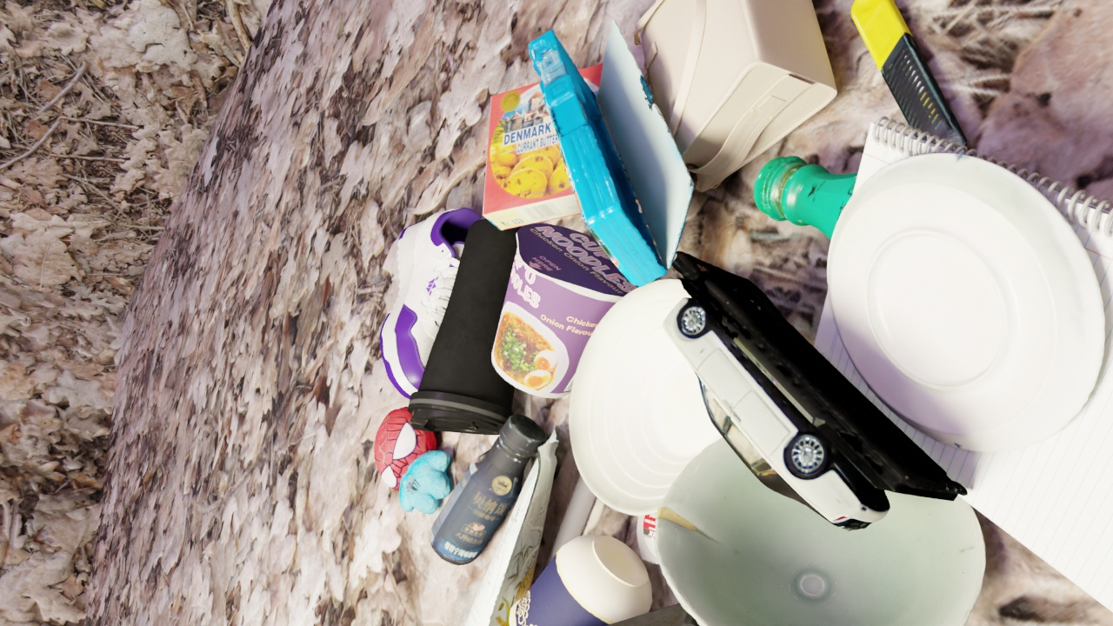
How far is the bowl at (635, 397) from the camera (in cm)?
60.3
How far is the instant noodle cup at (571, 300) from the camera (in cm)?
70.4
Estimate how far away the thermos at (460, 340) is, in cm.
81.6
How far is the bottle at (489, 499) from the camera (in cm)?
76.5
